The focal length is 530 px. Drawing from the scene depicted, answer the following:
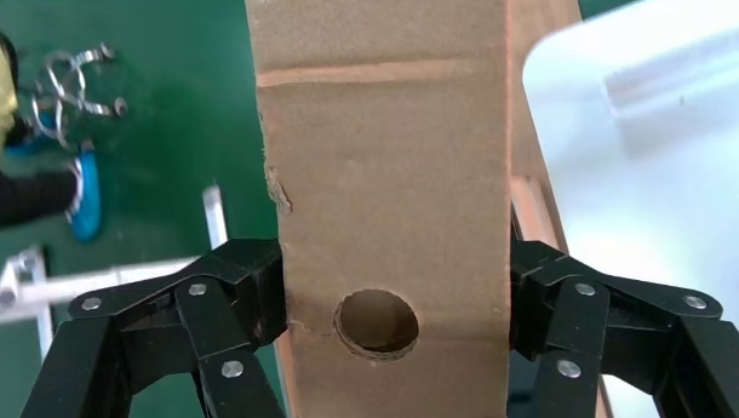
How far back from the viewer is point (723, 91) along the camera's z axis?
530mm

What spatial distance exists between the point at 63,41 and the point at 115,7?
0.734 feet

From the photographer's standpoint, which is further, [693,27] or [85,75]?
[85,75]

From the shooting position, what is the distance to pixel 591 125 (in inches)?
22.82

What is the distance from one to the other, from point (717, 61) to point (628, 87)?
0.079 meters

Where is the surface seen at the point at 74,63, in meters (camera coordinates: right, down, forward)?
(-0.833, -0.411, 1.427)

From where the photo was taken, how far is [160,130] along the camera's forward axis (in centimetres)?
137.6

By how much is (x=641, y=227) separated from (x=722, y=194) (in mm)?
79

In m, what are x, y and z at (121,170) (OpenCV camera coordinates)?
(-0.702, -0.110, 1.448)

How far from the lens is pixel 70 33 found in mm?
1442

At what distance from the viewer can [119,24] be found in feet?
4.513

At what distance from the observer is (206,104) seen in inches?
51.69

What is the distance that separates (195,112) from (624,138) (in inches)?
41.63

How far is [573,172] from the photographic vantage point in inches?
23.22

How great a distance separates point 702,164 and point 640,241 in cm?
9.7

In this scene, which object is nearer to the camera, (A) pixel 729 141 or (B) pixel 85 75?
(A) pixel 729 141

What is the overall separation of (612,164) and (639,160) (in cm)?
2.5

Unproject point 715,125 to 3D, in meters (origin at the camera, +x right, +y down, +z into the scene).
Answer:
(0.341, -0.083, 0.537)

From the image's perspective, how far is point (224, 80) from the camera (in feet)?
4.224

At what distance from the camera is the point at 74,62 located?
1.426 metres
